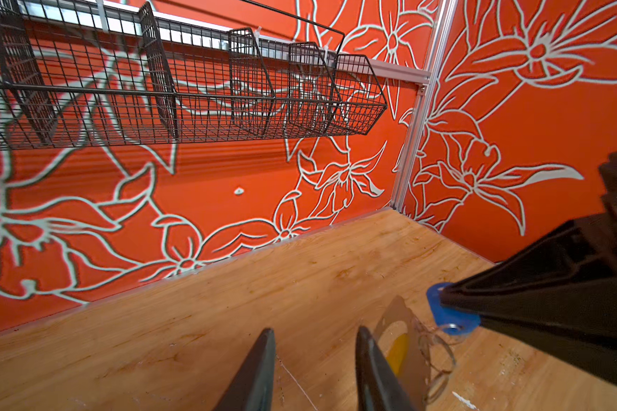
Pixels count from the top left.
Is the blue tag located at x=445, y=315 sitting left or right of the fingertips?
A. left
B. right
B
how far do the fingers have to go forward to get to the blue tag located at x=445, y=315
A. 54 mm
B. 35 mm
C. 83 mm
B
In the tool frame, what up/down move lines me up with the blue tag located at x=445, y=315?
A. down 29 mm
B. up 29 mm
A
